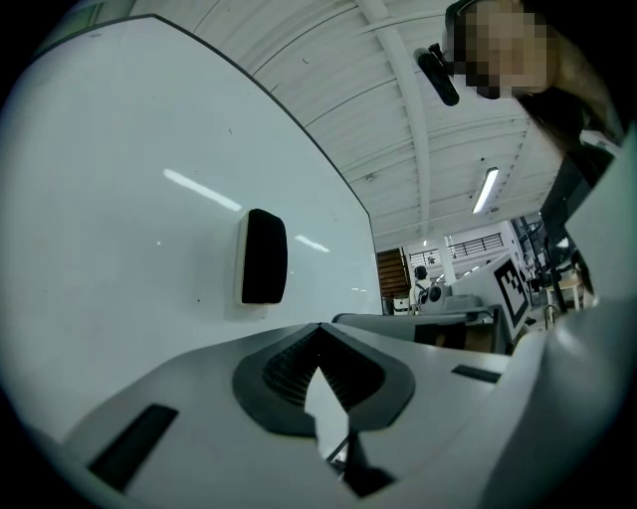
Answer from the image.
<question>Estimate depth: pixel (342,330). I need it in cm. Roughly is fine. Digits only.</question>
<answer>9</answer>
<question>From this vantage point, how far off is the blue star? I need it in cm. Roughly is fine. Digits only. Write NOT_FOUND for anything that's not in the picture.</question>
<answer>NOT_FOUND</answer>
<question>I need to know if pixel (339,340) is closer than 4 centimetres to the camera. True or false?</question>
<answer>False</answer>
